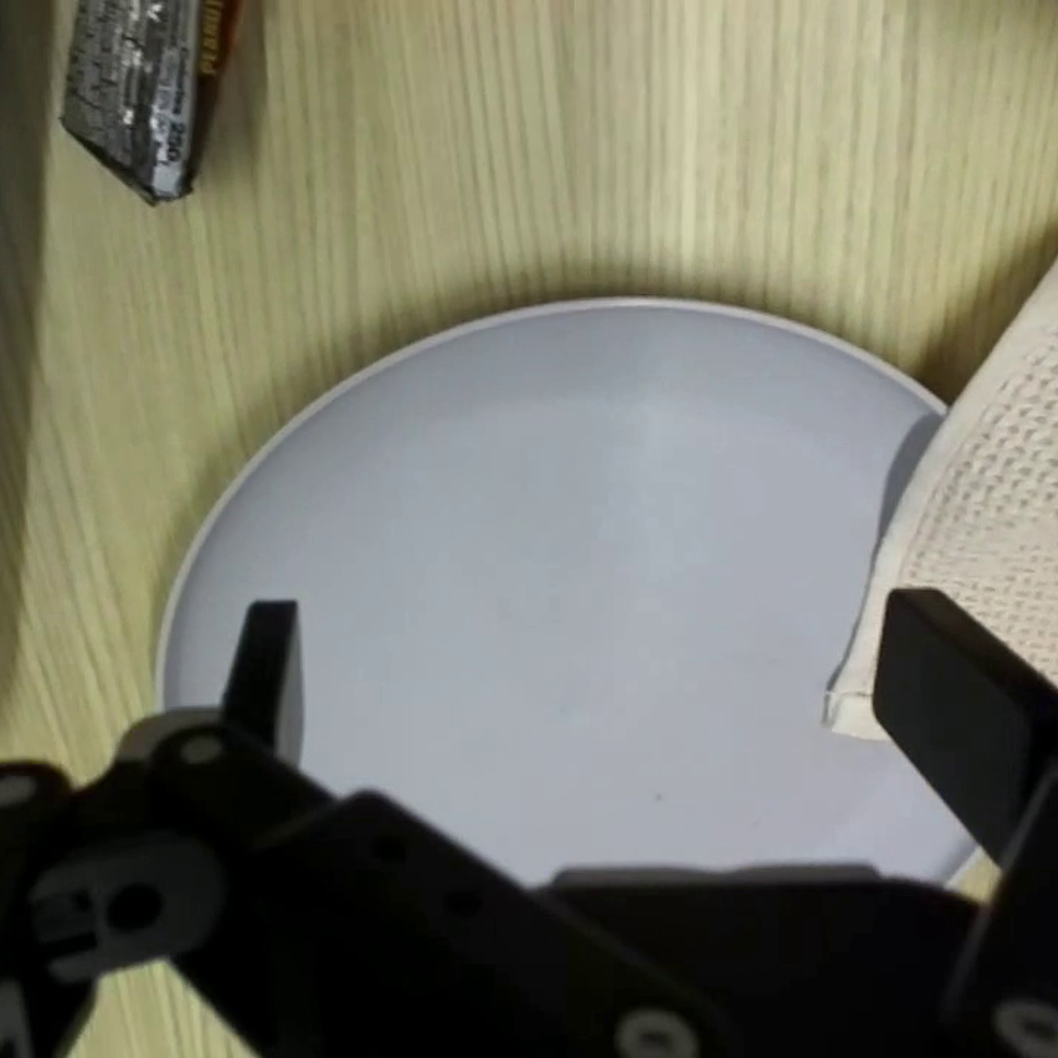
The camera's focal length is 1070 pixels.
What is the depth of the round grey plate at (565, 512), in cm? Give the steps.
Physical size ≈ 20.1 cm
Edges: (172, 592), (861, 590)
Apparent size = √((861 - 172)² + (592 - 590)²) = 689 px
Distance from the camera = focal length × physical size / apparent size = 1070 × 20.1 / 689 = 31.2 cm
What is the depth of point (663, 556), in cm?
31.2
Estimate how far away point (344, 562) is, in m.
0.315
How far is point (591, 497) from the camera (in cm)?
30.5
